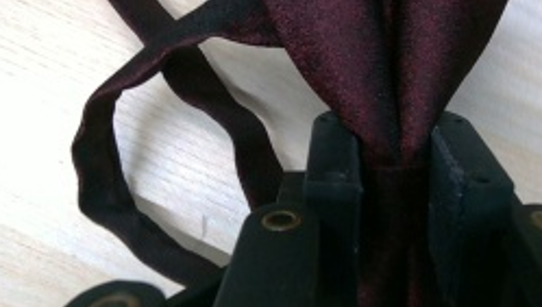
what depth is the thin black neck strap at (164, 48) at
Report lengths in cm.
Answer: 10.7 centimeters
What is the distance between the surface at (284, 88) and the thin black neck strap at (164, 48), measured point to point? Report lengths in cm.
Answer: 3.0 centimeters
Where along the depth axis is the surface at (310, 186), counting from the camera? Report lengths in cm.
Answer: 7.6 centimeters
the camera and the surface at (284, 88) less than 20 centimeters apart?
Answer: yes
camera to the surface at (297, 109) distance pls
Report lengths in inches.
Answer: 4.6 inches
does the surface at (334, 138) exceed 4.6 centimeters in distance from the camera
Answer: yes
